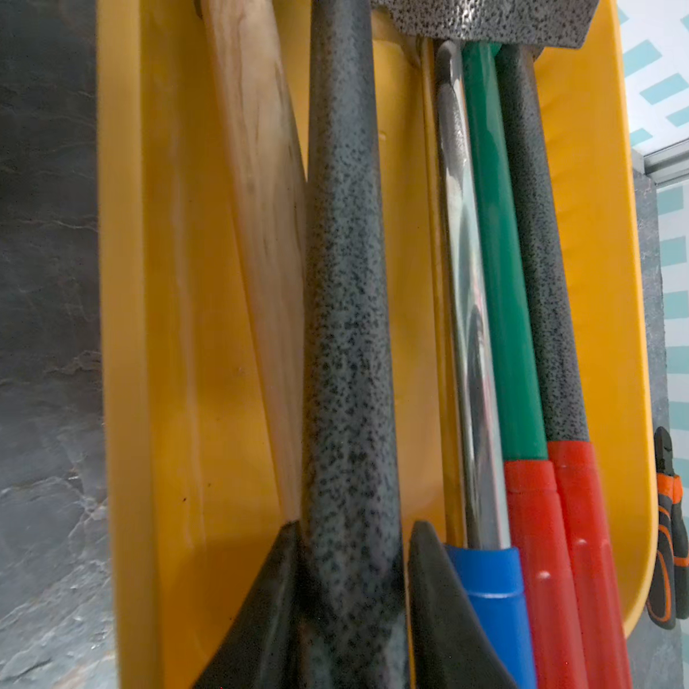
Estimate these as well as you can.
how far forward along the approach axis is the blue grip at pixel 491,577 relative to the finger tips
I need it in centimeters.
Close to 1.5 cm.
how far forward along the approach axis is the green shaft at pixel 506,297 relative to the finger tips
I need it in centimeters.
Close to 9.9 cm.
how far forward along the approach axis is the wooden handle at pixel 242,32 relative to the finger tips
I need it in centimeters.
Close to 9.5 cm.
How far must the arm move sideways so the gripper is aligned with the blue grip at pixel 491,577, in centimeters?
Should be 4.3 cm right.
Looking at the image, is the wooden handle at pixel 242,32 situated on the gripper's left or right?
Pretty sure it's left.
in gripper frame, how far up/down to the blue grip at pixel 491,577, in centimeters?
Shift 3.2 cm down.
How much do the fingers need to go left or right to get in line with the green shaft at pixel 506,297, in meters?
It comes to 0.068 m right.
